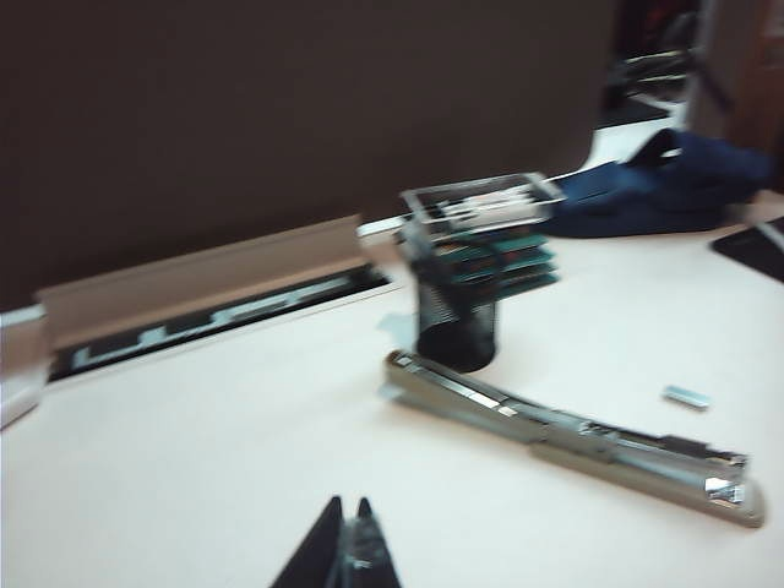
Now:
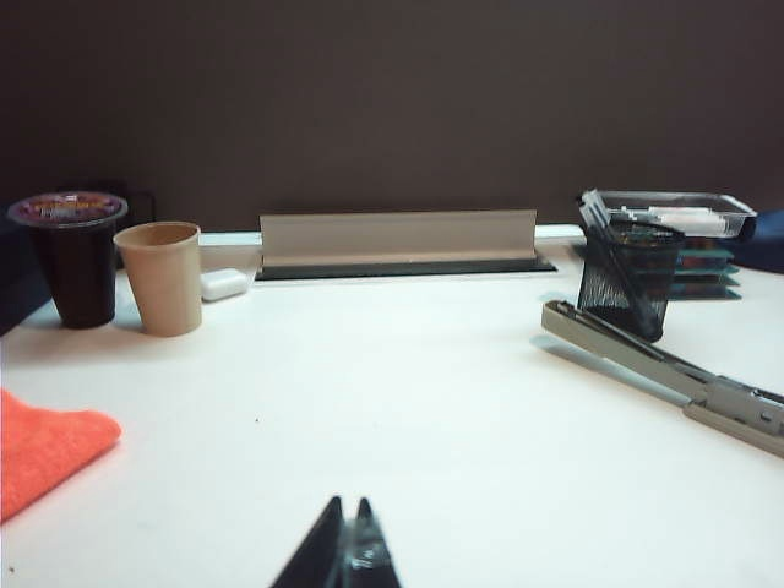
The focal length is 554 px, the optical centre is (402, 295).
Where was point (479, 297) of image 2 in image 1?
[317, 339]
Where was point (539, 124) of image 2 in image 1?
[340, 125]
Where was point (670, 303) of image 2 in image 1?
[499, 302]
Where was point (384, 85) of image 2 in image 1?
[150, 111]
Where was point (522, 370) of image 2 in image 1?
[375, 439]
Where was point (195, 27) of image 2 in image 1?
out of view
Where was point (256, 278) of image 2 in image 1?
[49, 378]
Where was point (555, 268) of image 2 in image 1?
[387, 280]
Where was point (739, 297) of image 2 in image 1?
[559, 279]
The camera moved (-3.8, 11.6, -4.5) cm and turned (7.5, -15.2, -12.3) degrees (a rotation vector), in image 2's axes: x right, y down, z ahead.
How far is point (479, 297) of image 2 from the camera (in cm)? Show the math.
Same point in image 1: (317, 339)
Lens distortion: small
Corrected for the turn = (317, 339) rotated by (-7.5, 15.2, 12.3) degrees = (448, 409)
Disparity in y = 409 − 297 = 112 px
Pixels from centre = 409 − 295 = 114 px
Depth = (focal length × move down − pixels from centre × move ahead) / disparity = (554 × 11.6 − 114 × (-4.5)) / 112 = (6426.4 − (-513)) / 112 = 6939.4 / 112 = 62.0 cm
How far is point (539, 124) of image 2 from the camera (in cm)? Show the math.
Same point in image 1: (340, 125)
Lens distortion: small
Corrected for the turn = (340, 125) rotated by (-7.5, 15.2, 12.3) degrees = (516, 206)
Disparity in y = 206 − 124 = 82 px
Pixels from centre = 206 − 295 = -89 px
Depth = (focal length × move down − pixels from centre × move ahead) / disparity = (554 × 11.6 − (-89) × (-4.5)) / 82 = (6426.4 − 400.5) / 82 = 6025.9 / 82 = 73.5 cm
